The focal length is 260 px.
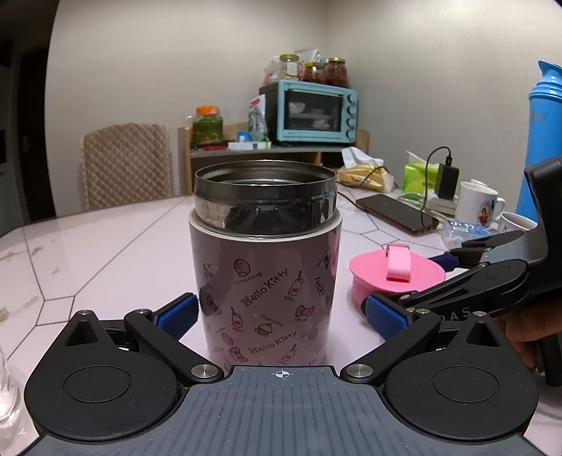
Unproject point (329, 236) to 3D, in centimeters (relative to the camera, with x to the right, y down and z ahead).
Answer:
(2.2, 0.2, 12.1)

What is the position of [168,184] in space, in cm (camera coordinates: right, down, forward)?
(-50.0, -20.8, 107.7)

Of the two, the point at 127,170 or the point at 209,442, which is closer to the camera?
the point at 209,442

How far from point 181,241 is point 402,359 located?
32.6 centimetres

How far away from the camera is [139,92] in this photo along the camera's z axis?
99.2 centimetres

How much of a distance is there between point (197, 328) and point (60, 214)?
4.392 ft

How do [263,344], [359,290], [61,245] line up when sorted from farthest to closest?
[61,245] > [359,290] > [263,344]

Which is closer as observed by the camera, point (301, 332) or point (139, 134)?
point (301, 332)

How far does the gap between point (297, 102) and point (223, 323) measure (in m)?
1.152

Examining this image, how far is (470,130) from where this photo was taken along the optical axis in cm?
71.9

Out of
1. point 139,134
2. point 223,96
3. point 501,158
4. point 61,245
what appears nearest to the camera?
point 61,245

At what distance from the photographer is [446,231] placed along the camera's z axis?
0.352 m

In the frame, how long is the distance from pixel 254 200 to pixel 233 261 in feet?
0.091

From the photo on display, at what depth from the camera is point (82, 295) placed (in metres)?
0.214

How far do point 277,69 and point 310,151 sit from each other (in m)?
0.436

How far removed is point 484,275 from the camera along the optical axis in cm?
12.6

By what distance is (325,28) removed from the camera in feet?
4.051

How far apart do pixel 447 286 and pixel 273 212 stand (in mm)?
123

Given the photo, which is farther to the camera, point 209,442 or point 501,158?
point 501,158

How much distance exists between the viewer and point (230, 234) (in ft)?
0.370

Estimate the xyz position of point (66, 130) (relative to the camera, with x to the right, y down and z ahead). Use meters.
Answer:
(-1.040, -0.487, 0.876)

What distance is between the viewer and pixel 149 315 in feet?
0.313

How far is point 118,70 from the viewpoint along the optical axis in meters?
0.897
